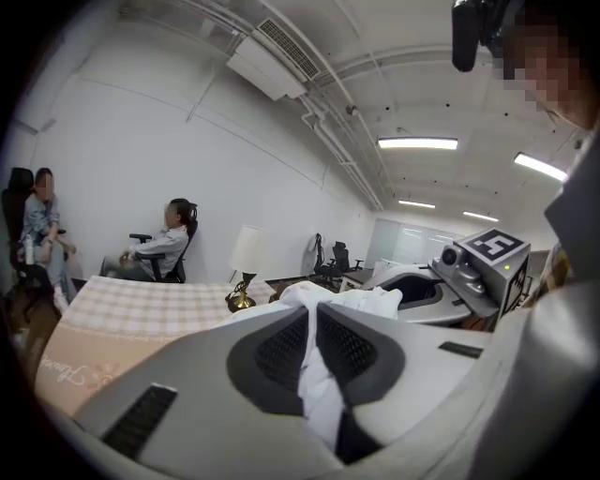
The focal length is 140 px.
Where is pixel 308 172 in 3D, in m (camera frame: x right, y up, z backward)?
(-0.024, 1.171, -2.544)

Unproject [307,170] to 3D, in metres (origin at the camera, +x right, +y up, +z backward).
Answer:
(-0.058, 1.207, -2.498)

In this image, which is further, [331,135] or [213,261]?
[331,135]

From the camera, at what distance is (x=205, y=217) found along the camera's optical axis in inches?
55.87

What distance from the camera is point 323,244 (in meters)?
3.154

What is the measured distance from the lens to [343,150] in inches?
89.47

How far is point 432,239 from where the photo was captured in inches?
165.77

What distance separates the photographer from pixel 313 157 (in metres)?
2.560

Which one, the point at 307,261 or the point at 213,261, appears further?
the point at 307,261

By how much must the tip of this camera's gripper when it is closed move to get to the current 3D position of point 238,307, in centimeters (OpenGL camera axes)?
(-31.9, -26.6, -42.7)

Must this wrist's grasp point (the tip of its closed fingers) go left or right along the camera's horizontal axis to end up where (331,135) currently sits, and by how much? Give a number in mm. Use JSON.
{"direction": "right", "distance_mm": 324}

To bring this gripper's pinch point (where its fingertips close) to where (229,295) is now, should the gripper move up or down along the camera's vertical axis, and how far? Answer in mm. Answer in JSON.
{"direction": "down", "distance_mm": 225}

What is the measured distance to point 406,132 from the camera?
2.133m

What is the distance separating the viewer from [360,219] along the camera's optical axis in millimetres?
4833

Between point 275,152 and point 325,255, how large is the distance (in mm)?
2515

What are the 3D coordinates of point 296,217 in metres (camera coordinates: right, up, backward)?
(-0.241, 0.323, -2.528)

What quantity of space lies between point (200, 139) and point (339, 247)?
336.6cm

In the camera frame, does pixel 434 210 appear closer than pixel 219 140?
No

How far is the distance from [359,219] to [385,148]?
2446 millimetres

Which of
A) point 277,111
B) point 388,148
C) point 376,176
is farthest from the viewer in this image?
point 376,176

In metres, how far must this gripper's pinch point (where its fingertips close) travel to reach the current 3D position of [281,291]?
0.563

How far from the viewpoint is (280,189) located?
84.97 inches

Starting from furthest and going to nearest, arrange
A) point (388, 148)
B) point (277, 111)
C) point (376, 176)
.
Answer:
1. point (376, 176)
2. point (388, 148)
3. point (277, 111)

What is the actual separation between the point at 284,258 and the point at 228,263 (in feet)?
3.244

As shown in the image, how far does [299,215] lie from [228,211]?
1272 millimetres

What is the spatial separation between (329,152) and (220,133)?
228.1cm

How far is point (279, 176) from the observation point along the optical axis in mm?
2087
